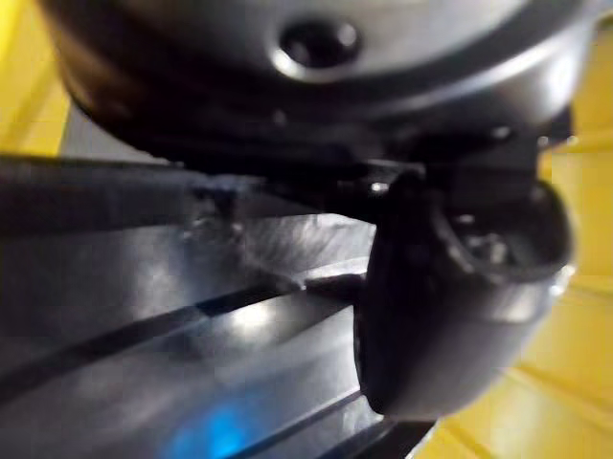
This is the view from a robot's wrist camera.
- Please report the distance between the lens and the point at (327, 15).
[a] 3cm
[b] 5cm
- b
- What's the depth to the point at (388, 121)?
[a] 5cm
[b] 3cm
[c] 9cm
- a
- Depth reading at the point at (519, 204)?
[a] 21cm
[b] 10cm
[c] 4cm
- c
